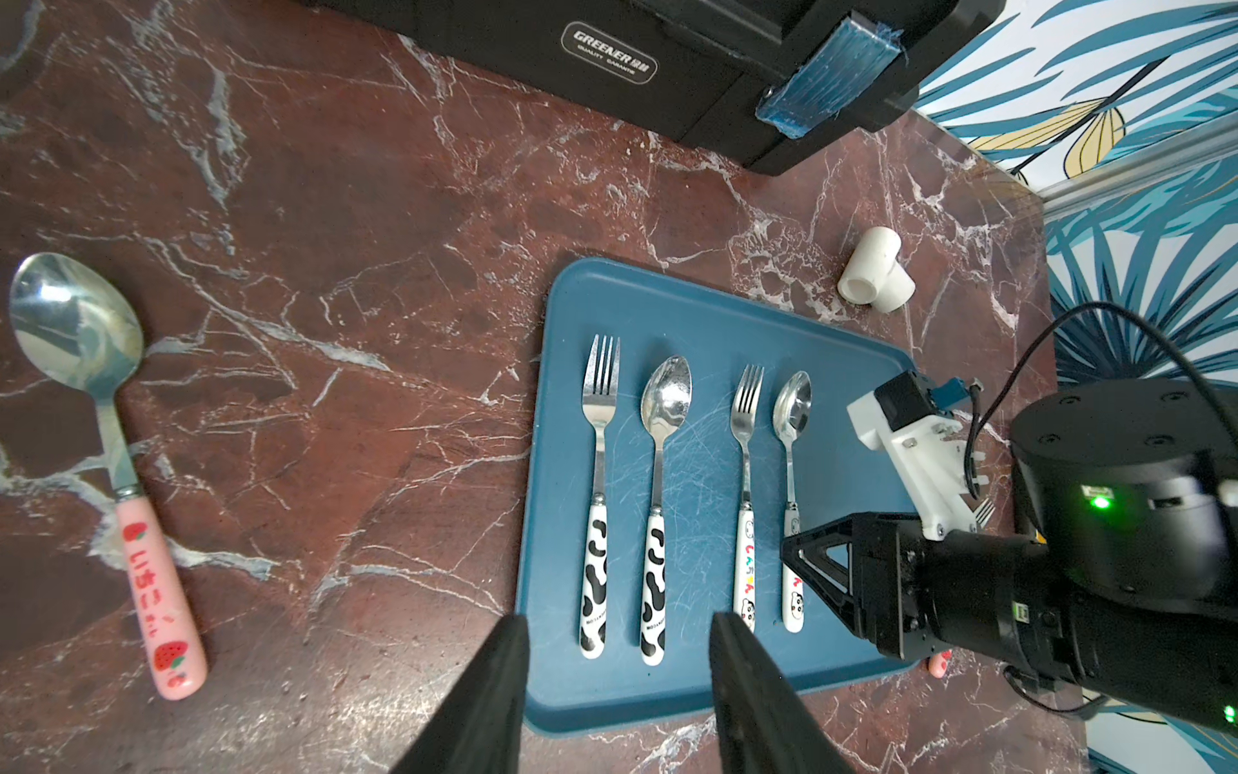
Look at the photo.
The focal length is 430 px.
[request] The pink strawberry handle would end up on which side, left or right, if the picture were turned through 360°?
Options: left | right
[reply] left
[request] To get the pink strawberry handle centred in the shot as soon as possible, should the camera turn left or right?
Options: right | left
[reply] left
